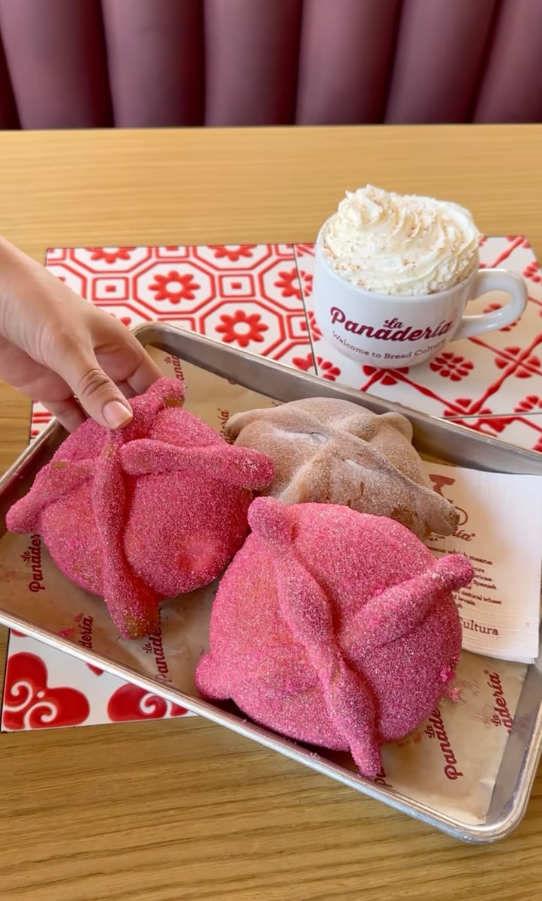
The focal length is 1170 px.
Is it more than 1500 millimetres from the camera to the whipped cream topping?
Nope

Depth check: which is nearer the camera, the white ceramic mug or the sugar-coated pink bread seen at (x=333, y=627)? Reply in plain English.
Going with the sugar-coated pink bread.

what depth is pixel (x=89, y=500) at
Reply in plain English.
The depth is 653 millimetres.

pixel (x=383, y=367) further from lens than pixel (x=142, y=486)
Yep

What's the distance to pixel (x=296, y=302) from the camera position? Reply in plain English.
Its depth is about 858 millimetres.

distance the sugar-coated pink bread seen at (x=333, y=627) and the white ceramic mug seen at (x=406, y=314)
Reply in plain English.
Approximately 241 millimetres.

